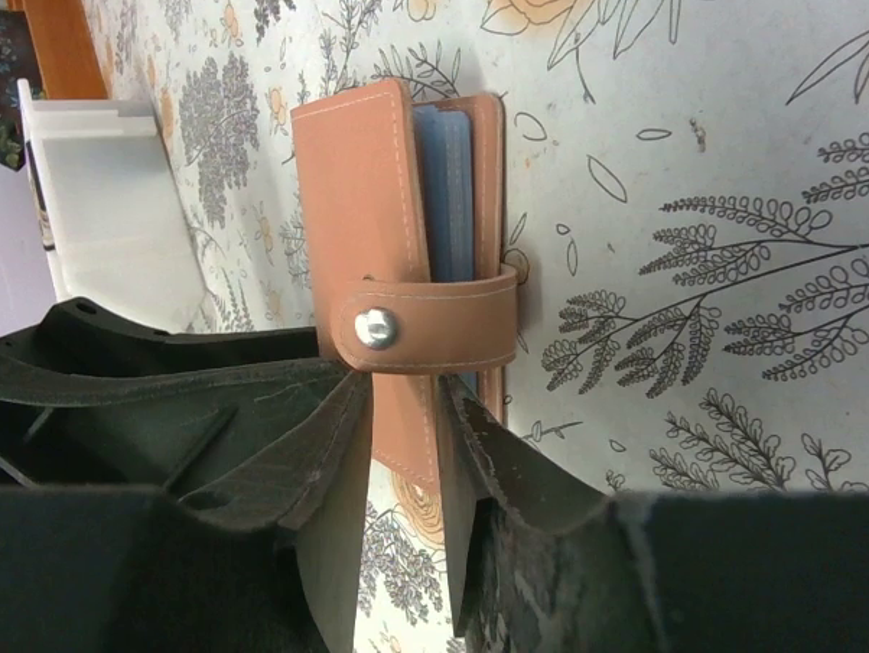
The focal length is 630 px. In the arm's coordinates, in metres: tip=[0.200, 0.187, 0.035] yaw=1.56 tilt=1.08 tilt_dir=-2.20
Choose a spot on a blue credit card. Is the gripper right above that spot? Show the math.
Blue credit card: at (440, 126)
Going straight down, the gripper lands at: (507, 359)
Offset right in the image ~ -0.014 m
Offset up in the image ~ 0.059 m
Image right, in the arm's axes = (cos(yaw), sin(yaw)) = (cos(1.56), sin(1.56)) = (0.011, 1.000)
Image up, in the arm's axes = (-sin(yaw), cos(yaw)) = (-1.000, 0.011)
Move = offset right * image right + offset up * image up = -0.014 * (0.011, 1.000) + 0.059 * (-1.000, 0.011) = (-0.059, -0.013) m
Target = tip + move = (0.200, 0.187) + (-0.059, -0.013) = (0.141, 0.174) m
Length of the move = sqrt((-0.059)**2 + (-0.013)**2) = 0.060 m
Lined up (within 0.02 m)? 0.060 >= 0.02, so no
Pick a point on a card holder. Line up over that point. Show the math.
Card holder: at (449, 319)
Going straight down, the gripper lands at: (507, 359)
Offset right in the image ~ 0.007 m (measured in the arm's xy plane; from this camera angle, the point appears left of the landing spot)
Offset up in the image ~ 0.018 m
Image right, in the arm's axes = (cos(yaw), sin(yaw)) = (cos(1.56), sin(1.56)) = (0.011, 1.000)
Image up, in the arm's axes = (-sin(yaw), cos(yaw)) = (-1.000, 0.011)
Move = offset right * image right + offset up * image up = 0.007 * (0.011, 1.000) + 0.018 * (-1.000, 0.011) = (-0.018, 0.007) m
Target = tip + move = (0.200, 0.187) + (-0.018, 0.007) = (0.182, 0.194) m
Length of the move = sqrt((-0.018)**2 + 0.007**2) = 0.019 m
Lined up before the move (within 0.02 m)? 0.019 < 0.02, so yes
